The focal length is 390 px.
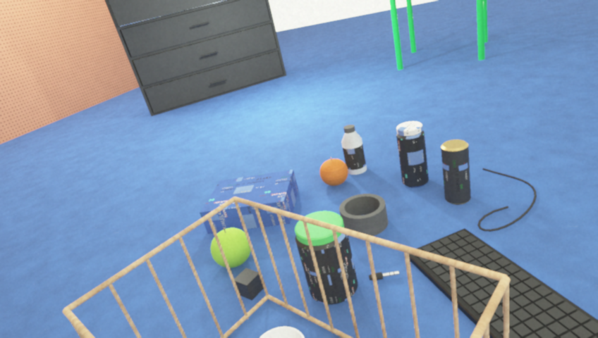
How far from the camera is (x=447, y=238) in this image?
2.366 ft

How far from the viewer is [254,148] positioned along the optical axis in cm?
143.9

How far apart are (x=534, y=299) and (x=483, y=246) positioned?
0.442 ft

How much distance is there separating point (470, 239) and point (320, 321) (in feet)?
1.015

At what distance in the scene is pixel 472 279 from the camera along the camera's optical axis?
621 millimetres

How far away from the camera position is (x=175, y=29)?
221.2cm

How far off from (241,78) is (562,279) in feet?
6.929

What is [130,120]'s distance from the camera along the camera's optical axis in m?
2.361

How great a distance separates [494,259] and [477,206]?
189 millimetres

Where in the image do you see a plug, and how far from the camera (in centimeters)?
[384, 274], 68.4 centimeters

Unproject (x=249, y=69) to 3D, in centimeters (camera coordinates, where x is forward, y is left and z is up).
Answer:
(242.4, 31.0, 62.2)

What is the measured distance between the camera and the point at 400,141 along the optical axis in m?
0.898

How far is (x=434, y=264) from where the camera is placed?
66.8 centimetres

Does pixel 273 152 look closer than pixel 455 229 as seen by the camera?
No

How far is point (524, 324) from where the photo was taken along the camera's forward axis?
0.532 metres

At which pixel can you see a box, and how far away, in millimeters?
(254, 190), 976 millimeters

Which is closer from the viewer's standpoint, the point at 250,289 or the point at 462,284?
the point at 462,284

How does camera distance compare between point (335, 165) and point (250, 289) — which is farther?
point (335, 165)

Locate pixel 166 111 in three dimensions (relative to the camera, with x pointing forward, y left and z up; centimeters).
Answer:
(235.3, 80.4, 34.8)
